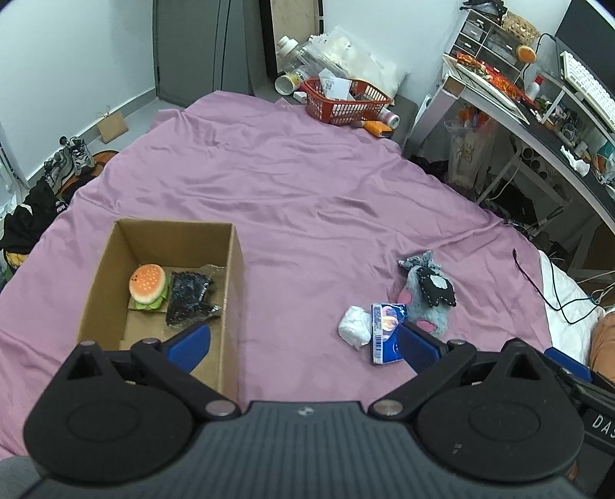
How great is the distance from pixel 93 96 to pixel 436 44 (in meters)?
1.486

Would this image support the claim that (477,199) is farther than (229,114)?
Yes

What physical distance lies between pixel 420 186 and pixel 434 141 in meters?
0.588

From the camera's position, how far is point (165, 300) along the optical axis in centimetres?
32.6

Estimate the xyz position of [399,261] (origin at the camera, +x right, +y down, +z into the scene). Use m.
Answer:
(0.142, 0.007, 0.416)

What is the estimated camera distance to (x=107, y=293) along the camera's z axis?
267mm

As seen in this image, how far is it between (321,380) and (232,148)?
1.380ft

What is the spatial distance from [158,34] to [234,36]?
1.717ft

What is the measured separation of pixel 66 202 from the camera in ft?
2.492

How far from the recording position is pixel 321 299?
370 mm

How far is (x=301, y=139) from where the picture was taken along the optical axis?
1.798 ft

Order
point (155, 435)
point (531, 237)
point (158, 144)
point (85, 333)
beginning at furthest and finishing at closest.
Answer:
1. point (531, 237)
2. point (158, 144)
3. point (85, 333)
4. point (155, 435)

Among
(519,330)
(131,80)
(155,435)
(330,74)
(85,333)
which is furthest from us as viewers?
(131,80)

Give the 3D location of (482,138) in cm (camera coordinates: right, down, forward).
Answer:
(55.2, -36.6, 71.2)

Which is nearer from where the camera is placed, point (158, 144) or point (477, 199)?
point (158, 144)

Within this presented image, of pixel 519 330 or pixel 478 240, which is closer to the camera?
pixel 519 330

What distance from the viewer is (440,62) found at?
28.67 inches

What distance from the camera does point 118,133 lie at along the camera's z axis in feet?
3.656

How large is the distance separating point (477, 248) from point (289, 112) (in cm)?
49.1

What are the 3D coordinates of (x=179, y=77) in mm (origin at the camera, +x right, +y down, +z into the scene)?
(-668, -953, 1202)

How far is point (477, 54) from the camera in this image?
545mm

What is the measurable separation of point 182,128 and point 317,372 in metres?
0.502

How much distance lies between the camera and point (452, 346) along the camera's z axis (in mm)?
90
